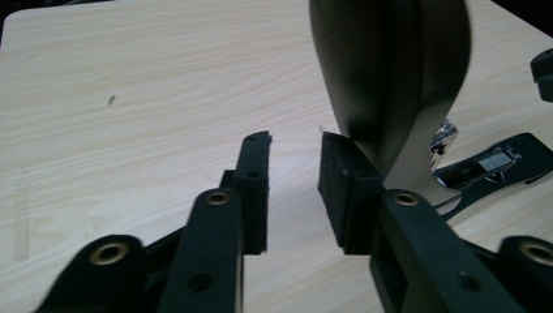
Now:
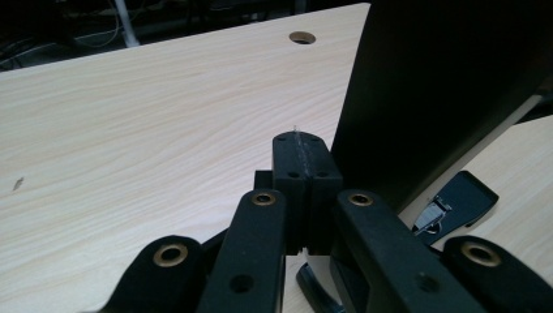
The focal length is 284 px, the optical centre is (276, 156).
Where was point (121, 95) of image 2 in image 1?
[194, 34]
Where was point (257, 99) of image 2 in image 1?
hidden
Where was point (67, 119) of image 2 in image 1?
[146, 50]
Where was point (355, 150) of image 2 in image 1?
moved
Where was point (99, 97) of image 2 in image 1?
[173, 33]
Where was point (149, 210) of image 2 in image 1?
[227, 134]
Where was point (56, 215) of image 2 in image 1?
[146, 129]
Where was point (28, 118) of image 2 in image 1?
[112, 45]
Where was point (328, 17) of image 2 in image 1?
out of view
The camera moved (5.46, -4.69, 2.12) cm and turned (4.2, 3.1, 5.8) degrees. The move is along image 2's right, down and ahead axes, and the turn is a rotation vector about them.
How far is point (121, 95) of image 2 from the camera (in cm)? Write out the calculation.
Same point in image 1: (194, 34)
Lens distortion: small
Without the rotation = (194, 34) rotated by (-4.2, -3.1, -5.8) degrees = (169, 65)
Parallax in x = 169 - 121 = 48 px
Pixels from centre = 169 - 276 = -107 px
Depth = (focal length · move right - pixels from centre · move ahead) / parallax = (284 · 5.46 - (-107) · 2.12) / 48 = (1550.64 - (-226.84)) / 48 = 1777.48 / 48 = 37.0 cm
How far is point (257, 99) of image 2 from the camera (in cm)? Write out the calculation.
Same point in image 1: hidden, so can't triangulate
Depth ≈ 39.2 cm
